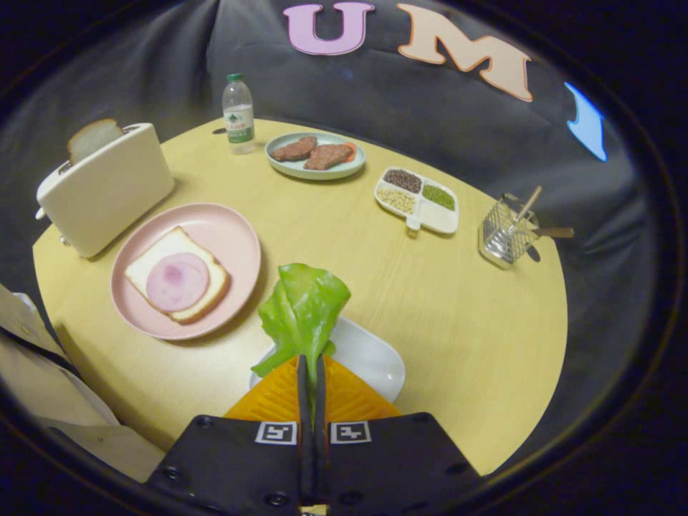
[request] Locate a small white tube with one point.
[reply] no small white tube in view
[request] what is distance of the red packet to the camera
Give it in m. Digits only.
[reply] can't see any red packet
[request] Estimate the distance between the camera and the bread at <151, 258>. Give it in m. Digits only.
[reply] 0.23
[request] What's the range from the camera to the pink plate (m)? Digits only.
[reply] 0.29
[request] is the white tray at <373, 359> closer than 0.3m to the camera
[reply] yes
